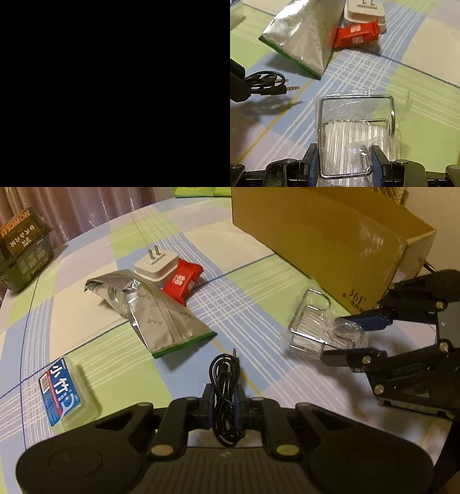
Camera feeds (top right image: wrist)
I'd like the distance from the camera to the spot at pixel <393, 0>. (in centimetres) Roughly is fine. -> Depth: 46 cm.
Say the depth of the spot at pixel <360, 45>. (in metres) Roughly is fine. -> It's 0.33 m away.
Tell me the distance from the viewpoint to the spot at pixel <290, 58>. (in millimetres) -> The camera is 264 mm from the spot at pixel <290, 58>.
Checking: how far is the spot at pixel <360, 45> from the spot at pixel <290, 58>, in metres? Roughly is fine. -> Around 0.11 m, point to point.
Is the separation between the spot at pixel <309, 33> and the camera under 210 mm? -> No
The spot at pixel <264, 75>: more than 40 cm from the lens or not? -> No
